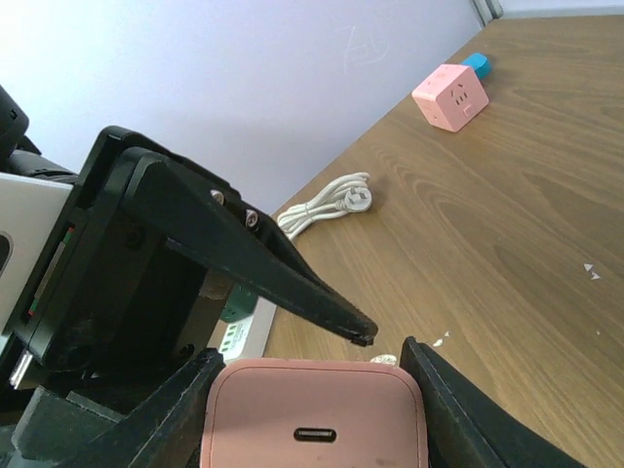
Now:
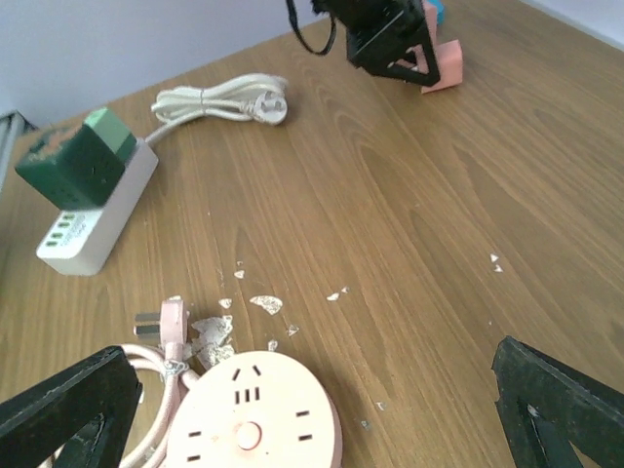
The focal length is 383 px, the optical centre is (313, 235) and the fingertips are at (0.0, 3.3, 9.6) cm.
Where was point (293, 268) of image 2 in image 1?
[401, 326]
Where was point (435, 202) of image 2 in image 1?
[516, 231]
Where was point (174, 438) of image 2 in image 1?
out of view
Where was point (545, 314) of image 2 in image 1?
out of view
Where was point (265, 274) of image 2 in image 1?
[379, 337]
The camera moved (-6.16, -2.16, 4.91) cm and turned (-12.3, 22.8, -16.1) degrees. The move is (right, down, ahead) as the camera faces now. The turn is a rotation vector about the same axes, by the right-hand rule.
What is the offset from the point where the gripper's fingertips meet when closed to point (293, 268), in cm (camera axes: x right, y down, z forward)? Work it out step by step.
Same point in image 1: (401, 326)
Lens distortion: small
With the camera's turn undone = (401, 326) rotated by (12.3, -22.8, 16.1) degrees = (231, 241)
Parallax in x = 231 - 293 = -62 px
Pixels from centre = 231 - 313 = -82 px
Depth = (focal length × move right - pixels from centre × move ahead) / parallax = (383 × (-6.16) - (-82) × 4.91) / (-62) = (-2359.28 - (-402.62)) / (-62) = -1956.66 / (-62) = 31.6 cm
Right of the camera = (x - centre x) × depth / focal length = (293 - 313) × 31.6 / 383 = -1.7 cm
Down from the camera = (y - centre y) × depth / focal length = (268 - 235) × 31.6 / 383 = 2.7 cm
Offset = (right, down, depth) - fingertips = (-1.7, 2.7, 31.6) - (0.0, 3.3, 9.6) = (-1.7, -0.6, 22.0) cm
Between the fingers? no
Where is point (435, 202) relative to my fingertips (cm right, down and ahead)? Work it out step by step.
Same point in image 1: (516, 231)
Lens distortion: small
With the camera's turn undone = (516, 231) rotated by (12.3, -22.8, 16.1) degrees = (355, 184)
Parallax in x = 355 - 435 = -80 px
Pixels from centre = 355 - 313 = 42 px
Depth = (focal length × move right - pixels from centre × move ahead) / parallax = (383 × (-6.16) - 42 × 4.91) / (-80) = (-2359.28 - 206.22) / (-80) = -2565.5 / (-80) = 32.1 cm
Right of the camera = (x - centre x) × depth / focal length = (435 - 313) × 32.1 / 383 = 10.2 cm
Down from the camera = (y - centre y) × depth / focal length = (202 - 235) × 32.1 / 383 = -2.8 cm
Offset = (right, down, depth) - fingertips = (10.2, -2.8, 32.1) - (0.0, 3.3, 9.6) = (10.2, -6.1, 22.5) cm
Between the fingers? no
